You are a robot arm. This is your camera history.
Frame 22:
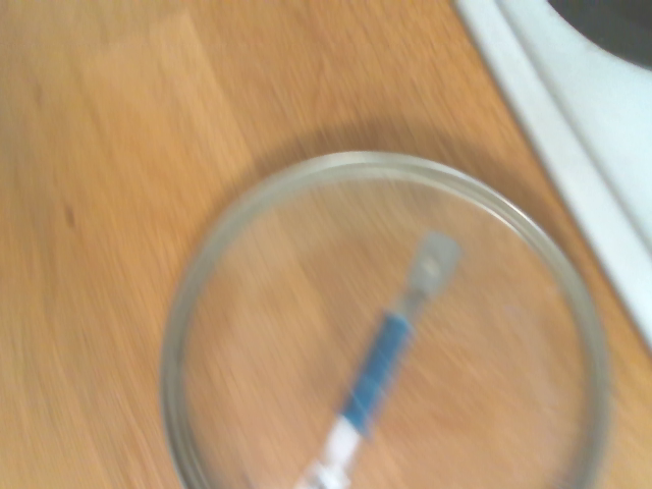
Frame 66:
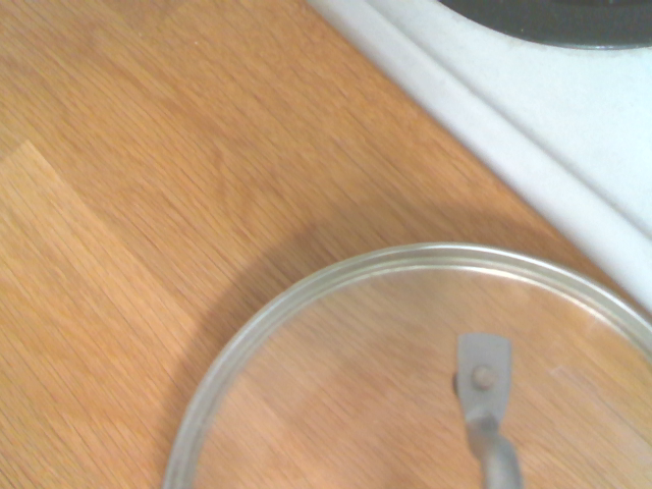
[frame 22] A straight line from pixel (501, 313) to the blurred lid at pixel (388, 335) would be 0.04 m long.
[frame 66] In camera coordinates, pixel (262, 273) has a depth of 0.20 m.
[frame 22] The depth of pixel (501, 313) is 0.24 m.
